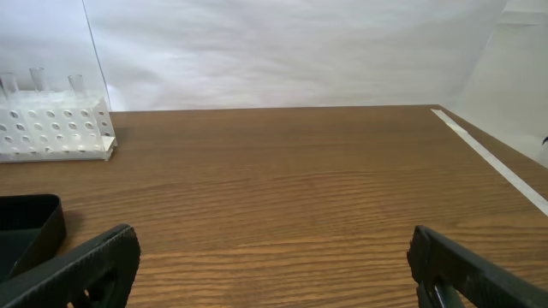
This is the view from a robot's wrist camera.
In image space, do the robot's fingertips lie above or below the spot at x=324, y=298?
above
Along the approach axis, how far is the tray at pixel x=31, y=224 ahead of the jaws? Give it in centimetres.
12.8 cm
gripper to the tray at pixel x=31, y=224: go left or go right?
left
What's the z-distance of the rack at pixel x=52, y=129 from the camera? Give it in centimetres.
39.3 cm
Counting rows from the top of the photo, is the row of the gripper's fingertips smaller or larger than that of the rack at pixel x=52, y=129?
larger
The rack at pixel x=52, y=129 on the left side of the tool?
yes
